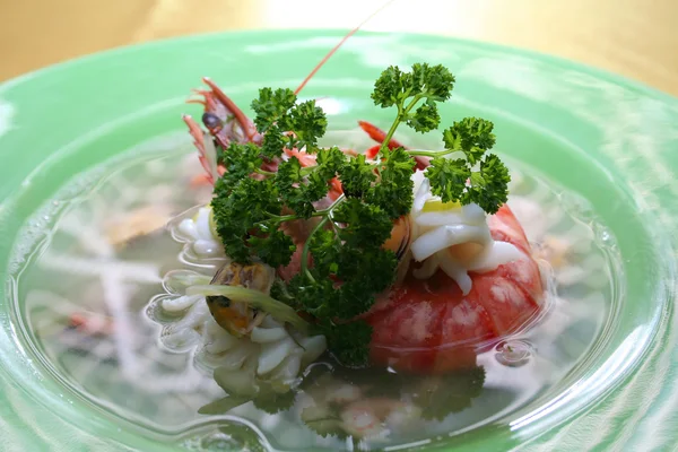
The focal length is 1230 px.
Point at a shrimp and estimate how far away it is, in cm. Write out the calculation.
Pixel: (411, 302)
Edges: (198, 102), (500, 336)
Apparent span = √((500 − 198)² + (336 − 102)²) = 382 px
Real span ≈ 11.4 cm
Depth = focal length × real span ÷ apparent span = 1230 × 11.4 ÷ 382 = 36.7 cm
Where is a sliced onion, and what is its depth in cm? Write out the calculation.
Pixel: (253, 302)
Edges: (189, 287), (307, 324)
Apparent span = √((307 − 189)² + (324 − 287)²) = 124 px
Real span ≈ 3.6 cm
Depth = focal length × real span ÷ apparent span = 1230 × 3.6 ÷ 124 = 35.7 cm
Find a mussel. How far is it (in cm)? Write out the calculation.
Pixel: (240, 310)
Edges: (227, 330), (254, 262)
Apparent span = √((254 − 227)² + (330 − 262)²) = 73 px
Real span ≈ 2.1 cm
Depth = focal length × real span ÷ apparent span = 1230 × 2.1 ÷ 73 = 35.4 cm
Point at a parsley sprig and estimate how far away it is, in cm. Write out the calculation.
Pixel: (361, 201)
Edges: (241, 262), (474, 118)
Apparent span = √((474 − 241)² + (262 − 118)²) = 274 px
Real span ≈ 7.7 cm
Depth = focal length × real span ÷ apparent span = 1230 × 7.7 ÷ 274 = 34.6 cm
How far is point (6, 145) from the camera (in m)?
0.430
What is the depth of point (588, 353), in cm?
35.9
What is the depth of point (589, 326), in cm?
37.1
